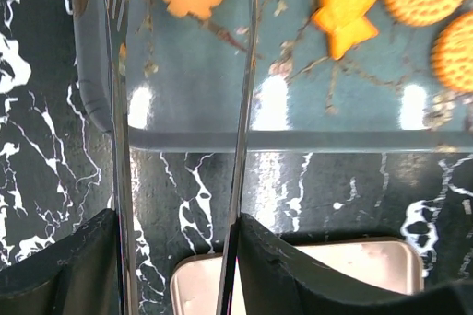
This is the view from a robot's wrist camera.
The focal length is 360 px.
Question: A vertical line starts at the photo's centre and slides sideways. To cross the round orange cookie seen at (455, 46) before reaching a side edge, which way should it slide, left or right?
Answer: right

Question: Would panning the wrist camera slightly left bring the round orange cookie nearer the image centre?
Answer: no

